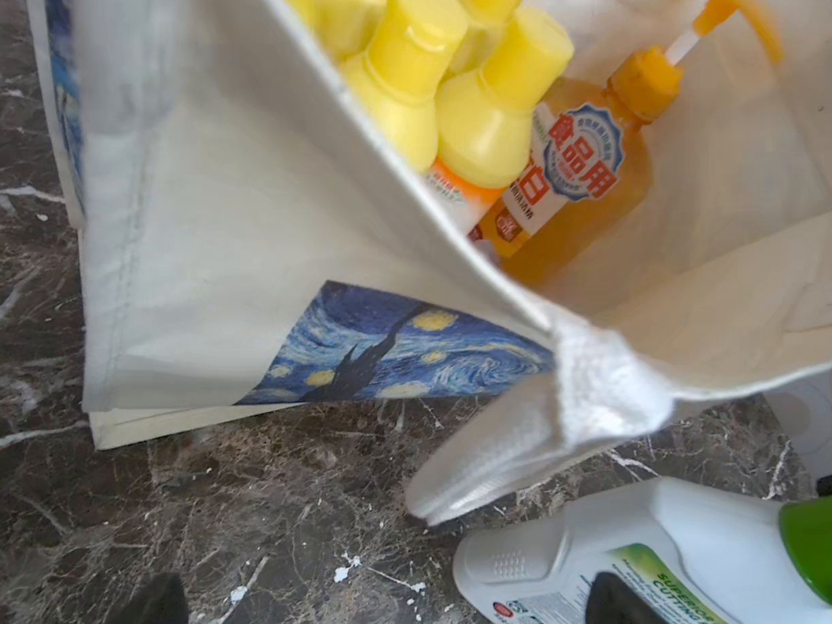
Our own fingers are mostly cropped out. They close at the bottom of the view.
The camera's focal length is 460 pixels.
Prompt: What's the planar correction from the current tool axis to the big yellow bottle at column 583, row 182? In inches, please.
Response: right: 4.7, up: 1.7

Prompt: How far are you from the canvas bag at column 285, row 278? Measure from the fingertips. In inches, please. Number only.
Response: 3.1

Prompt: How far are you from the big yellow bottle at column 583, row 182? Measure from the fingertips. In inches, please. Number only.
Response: 10.1

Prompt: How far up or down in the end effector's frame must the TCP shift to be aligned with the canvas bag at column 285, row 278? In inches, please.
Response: up: 1.8

